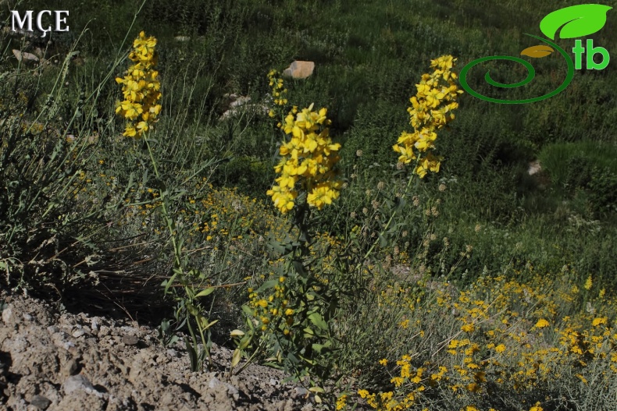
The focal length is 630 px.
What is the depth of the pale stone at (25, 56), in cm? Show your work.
Opposite edges: (13, 53), (39, 60)
Physical size ≈ 31.2 cm
Size in pixels = sqrt((39 - 13)^2 + (60 - 53)^2) = 27 px
Depth = focal length * physical size / size in pixels = 630 * 31.2 / 27 = 728.0 cm
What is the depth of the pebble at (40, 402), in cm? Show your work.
Opposite edges: (33, 397), (48, 407)
Physical size ≈ 5.5 cm
Size in pixels = sqrt((48 - 33)^2 + (407 - 397)^2) = 18 px
Depth = focal length * physical size / size in pixels = 630 * 5.5 / 18 = 192.5 cm
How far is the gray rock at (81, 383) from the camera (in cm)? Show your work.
Opposite edges: (63, 386), (93, 386)
Physical size ≈ 9.4 cm
Size in pixels = 93 - 63 = 30 px
Depth = focal length * physical size / size in pixels = 630 * 9.4 / 30 = 197.4 cm
